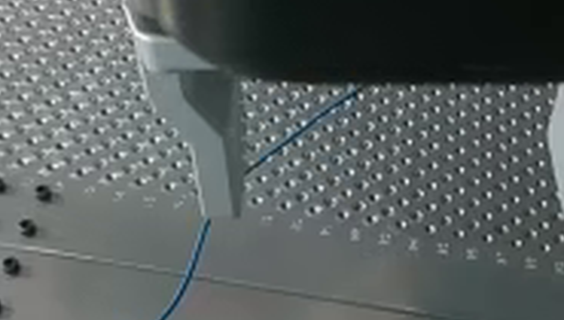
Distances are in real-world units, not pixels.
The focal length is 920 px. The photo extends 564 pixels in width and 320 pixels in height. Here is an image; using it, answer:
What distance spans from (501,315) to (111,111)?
30.9 centimetres

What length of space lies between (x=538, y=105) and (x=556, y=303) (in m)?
0.190

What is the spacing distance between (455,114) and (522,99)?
6.1 centimetres

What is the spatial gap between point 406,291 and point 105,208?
204 mm

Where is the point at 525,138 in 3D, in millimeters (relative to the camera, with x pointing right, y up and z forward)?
(185, 16, 694)

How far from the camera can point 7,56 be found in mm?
705

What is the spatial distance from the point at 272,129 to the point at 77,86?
0.481 feet

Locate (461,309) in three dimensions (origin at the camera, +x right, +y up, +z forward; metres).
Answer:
(0.114, -0.095, 0.582)

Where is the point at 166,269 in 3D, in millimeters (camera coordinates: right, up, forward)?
(-72, -69, 584)

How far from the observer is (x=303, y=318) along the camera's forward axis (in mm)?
567

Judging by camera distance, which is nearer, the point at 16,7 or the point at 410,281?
the point at 410,281

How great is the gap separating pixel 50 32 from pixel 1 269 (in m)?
0.228

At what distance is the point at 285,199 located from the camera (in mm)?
632

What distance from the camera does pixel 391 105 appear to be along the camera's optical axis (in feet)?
2.323

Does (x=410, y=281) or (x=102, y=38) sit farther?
(x=102, y=38)

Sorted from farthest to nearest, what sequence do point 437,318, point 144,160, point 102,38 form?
point 102,38 → point 144,160 → point 437,318

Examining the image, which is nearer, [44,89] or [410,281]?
[410,281]

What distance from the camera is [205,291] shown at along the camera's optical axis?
576 millimetres

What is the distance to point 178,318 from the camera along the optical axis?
22.05 inches

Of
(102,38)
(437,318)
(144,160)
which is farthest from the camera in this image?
(102,38)

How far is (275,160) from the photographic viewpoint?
2.157ft

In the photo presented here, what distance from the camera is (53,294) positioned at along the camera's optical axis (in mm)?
565

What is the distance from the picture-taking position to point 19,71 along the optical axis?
0.696m
